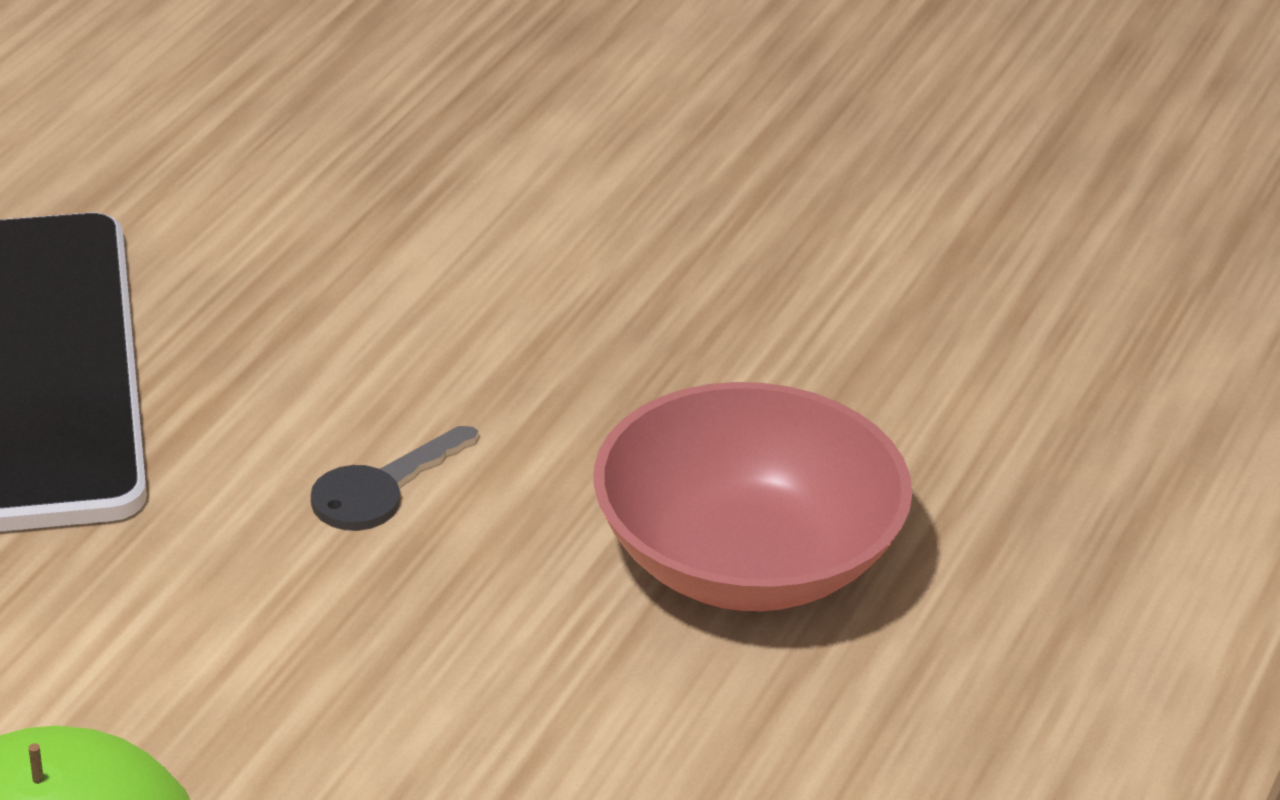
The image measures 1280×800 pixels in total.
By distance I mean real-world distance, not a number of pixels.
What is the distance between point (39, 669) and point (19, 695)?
1.1 cm

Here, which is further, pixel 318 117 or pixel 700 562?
pixel 318 117

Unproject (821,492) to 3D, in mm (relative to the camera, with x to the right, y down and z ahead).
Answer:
(51, 26, 841)

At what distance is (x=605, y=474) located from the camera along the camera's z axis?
32.06 inches

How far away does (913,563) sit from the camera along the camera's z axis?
831 millimetres

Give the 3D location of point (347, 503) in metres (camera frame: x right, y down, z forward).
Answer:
(-0.083, 0.029, 0.838)

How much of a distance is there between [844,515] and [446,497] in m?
0.11

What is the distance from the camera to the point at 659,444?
0.84 meters

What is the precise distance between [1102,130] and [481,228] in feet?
0.72

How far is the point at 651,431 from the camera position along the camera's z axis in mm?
838

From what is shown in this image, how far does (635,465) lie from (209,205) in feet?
0.66

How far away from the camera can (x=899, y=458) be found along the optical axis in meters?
0.82

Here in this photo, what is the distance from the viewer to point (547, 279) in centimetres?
93.1

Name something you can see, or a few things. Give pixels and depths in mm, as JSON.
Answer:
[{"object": "bowl", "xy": [752, 493], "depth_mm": 846}]

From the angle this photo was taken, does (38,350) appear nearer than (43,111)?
Yes

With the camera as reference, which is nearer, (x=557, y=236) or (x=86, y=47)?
(x=557, y=236)

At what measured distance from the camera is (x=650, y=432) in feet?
2.75

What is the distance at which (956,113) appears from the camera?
3.332ft
